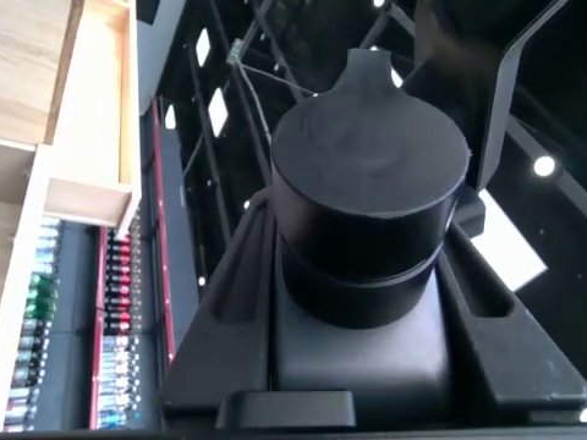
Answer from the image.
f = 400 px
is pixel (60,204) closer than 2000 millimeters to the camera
Yes.
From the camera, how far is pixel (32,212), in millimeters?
Somewhere near 637 millimeters.
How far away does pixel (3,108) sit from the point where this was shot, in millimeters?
About 704 millimeters.
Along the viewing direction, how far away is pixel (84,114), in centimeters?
The depth is 116.3 centimeters.
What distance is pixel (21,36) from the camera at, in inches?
Close to 24.9 inches.
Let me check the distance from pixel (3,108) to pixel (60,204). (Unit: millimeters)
The distance is about 249 millimeters.
